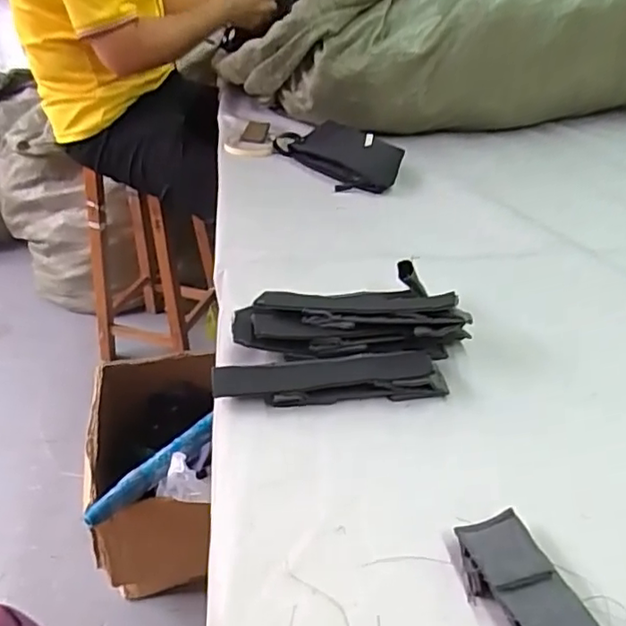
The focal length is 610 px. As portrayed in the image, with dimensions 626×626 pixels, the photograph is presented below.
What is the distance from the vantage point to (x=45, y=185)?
177.1 cm

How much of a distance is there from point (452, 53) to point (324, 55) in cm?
20.4

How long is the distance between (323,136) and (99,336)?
37.44 inches

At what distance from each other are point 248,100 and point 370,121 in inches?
10.67

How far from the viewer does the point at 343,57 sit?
3.192 feet

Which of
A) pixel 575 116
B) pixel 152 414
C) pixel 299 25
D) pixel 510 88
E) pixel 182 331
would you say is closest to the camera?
pixel 299 25

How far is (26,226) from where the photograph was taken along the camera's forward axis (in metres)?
1.874

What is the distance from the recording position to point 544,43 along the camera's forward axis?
104.9cm

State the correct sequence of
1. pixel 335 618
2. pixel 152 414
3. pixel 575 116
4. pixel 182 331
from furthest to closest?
1. pixel 182 331
2. pixel 152 414
3. pixel 575 116
4. pixel 335 618

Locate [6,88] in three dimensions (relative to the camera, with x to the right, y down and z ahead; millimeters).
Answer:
(-1096, -796, 2269)

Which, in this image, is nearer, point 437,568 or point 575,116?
point 437,568

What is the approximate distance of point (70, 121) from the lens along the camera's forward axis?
127.1 centimetres

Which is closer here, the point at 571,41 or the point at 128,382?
the point at 571,41

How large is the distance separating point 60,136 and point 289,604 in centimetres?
119.6

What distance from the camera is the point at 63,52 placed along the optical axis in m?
1.254

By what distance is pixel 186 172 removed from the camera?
122.0 centimetres

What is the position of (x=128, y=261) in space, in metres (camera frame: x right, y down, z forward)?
(-0.541, -0.146, 1.814)

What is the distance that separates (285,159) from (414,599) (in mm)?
750

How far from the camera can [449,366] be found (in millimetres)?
561

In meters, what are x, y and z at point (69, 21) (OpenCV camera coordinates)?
(-0.455, -0.539, 1.196)

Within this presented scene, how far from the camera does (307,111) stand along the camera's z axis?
41.41 inches

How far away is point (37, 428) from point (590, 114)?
1375 mm

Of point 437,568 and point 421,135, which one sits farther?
point 421,135
